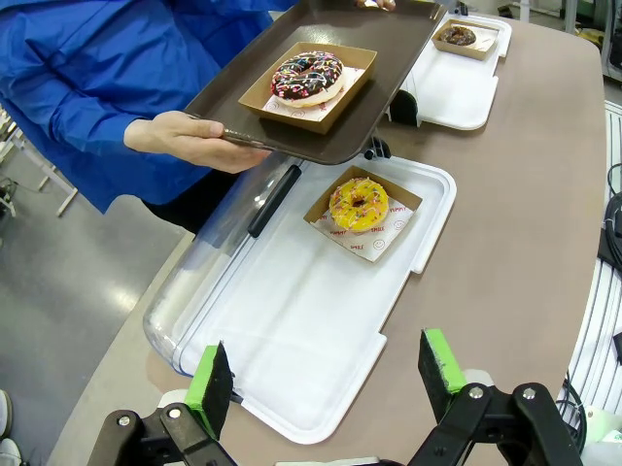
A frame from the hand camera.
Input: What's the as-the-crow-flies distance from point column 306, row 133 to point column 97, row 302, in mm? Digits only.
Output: 2066
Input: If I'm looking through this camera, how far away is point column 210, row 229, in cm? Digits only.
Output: 58.6
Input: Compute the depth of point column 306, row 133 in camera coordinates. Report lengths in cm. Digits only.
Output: 41.8
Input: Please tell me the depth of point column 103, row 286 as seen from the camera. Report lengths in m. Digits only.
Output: 1.957
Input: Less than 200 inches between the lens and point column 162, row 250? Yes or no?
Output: Yes
